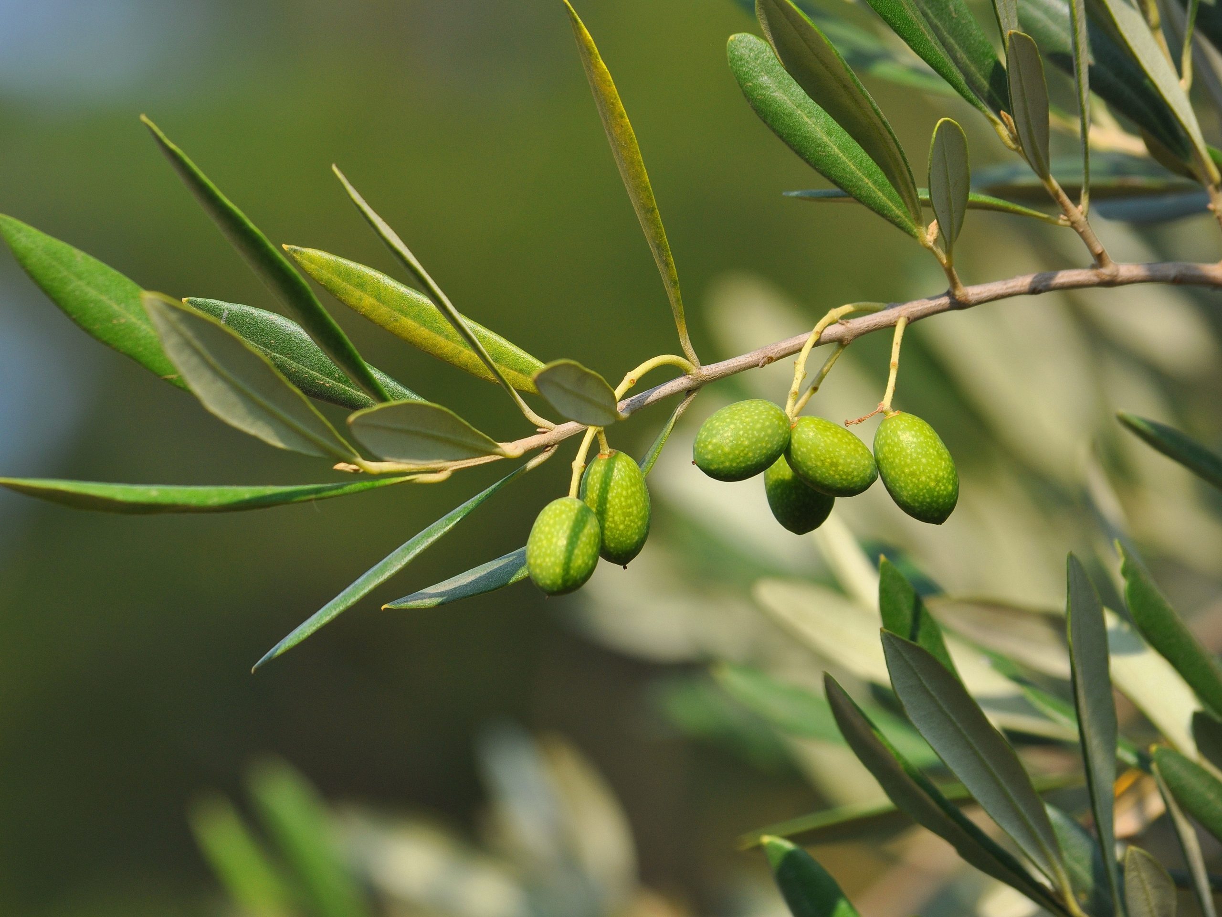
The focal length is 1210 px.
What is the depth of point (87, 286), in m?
0.19
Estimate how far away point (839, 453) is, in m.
0.21
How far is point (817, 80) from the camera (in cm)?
21.8
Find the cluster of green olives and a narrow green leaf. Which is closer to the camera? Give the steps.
Cluster of green olives: pixel (827, 462), depth ≈ 21.1 cm
Narrow green leaf: pixel (270, 267), depth ≈ 18.8 cm
Comparison: 18.8 < 21.1
Closer: narrow green leaf
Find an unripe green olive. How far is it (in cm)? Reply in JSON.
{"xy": [617, 504], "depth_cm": 21.2}
